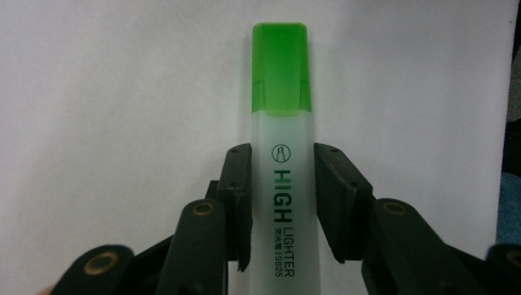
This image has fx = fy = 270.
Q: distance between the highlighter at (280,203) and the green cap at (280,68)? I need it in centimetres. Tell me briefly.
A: Estimated: 4.9 cm.
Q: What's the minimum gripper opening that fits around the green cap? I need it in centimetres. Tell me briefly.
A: That'd be about 2.1 cm.
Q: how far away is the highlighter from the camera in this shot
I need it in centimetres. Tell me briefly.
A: Depth: 8.4 cm.
